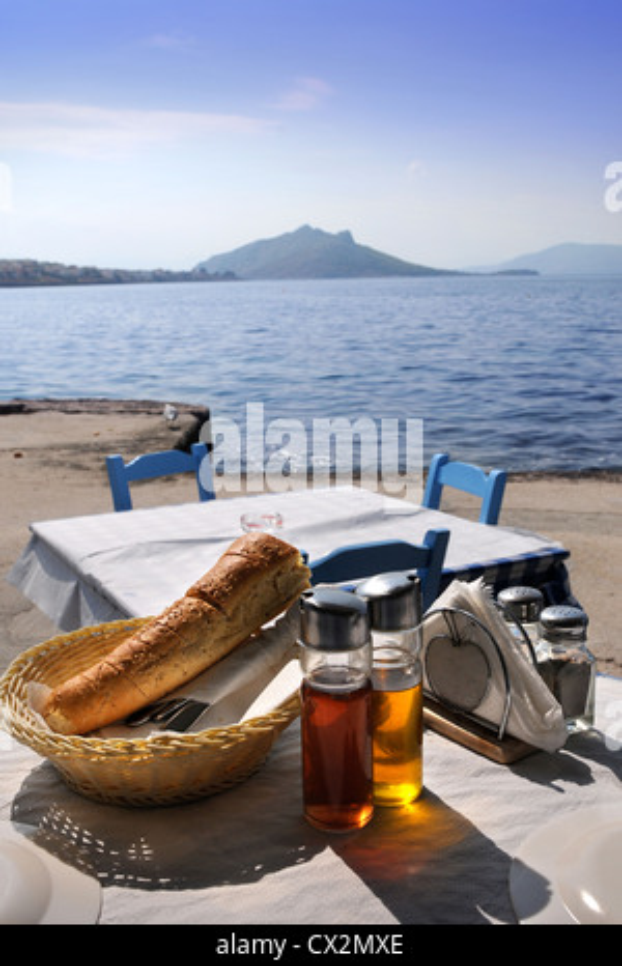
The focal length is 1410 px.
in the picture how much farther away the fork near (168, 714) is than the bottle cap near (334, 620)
~150 mm.
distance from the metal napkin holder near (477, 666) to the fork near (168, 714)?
~252 mm.
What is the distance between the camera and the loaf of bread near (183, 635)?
~1130 mm.
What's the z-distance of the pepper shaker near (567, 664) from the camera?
~1174 mm.
